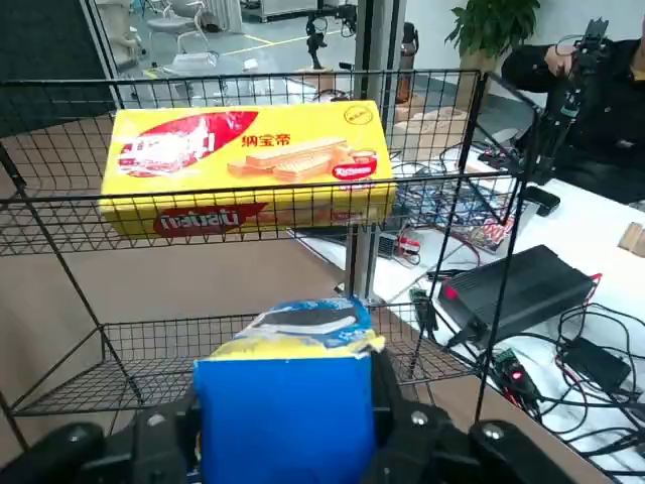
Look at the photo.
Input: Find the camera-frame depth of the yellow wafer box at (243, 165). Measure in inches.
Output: 10.7 in.
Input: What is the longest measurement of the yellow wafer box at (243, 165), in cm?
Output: 19.6 cm.
